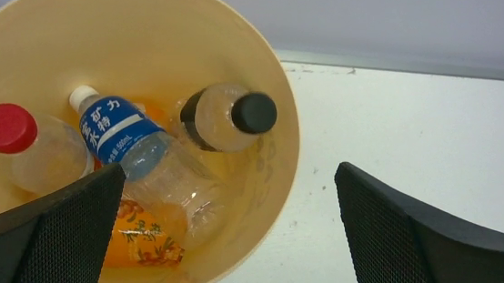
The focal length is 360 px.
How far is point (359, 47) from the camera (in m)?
0.617
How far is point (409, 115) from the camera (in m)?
0.614
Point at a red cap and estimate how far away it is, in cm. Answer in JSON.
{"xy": [5, 126], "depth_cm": 21.1}
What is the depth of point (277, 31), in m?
0.556
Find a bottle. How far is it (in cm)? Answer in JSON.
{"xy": [45, 156], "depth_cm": 24.6}
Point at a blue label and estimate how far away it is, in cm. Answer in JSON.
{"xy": [113, 124], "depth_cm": 32.7}
